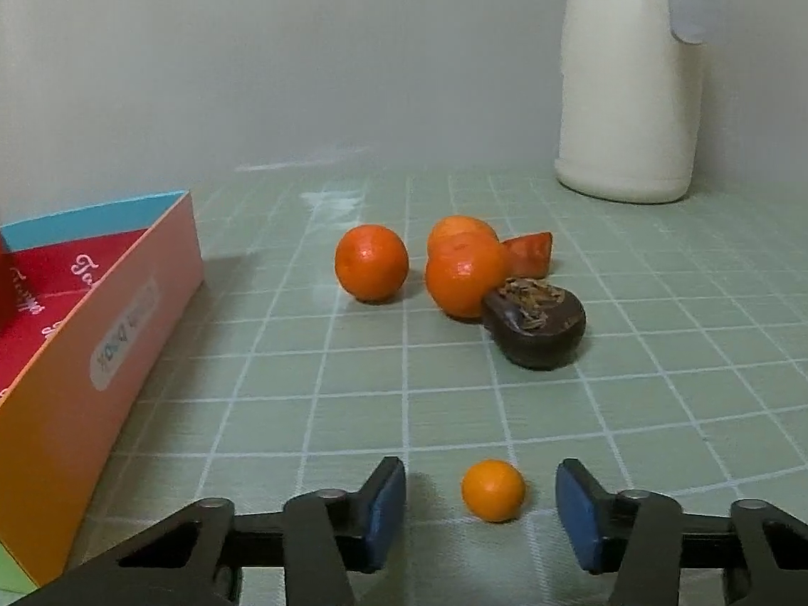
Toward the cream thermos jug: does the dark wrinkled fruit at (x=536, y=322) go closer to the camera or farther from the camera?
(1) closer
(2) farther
(2)
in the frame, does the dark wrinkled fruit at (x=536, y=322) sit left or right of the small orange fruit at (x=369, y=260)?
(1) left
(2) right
(2)
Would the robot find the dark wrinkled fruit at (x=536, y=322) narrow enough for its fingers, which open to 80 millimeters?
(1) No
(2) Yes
(2)
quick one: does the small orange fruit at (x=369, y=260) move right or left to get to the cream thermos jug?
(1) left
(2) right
(2)
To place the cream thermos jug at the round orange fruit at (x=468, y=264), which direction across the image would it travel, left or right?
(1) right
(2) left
(2)
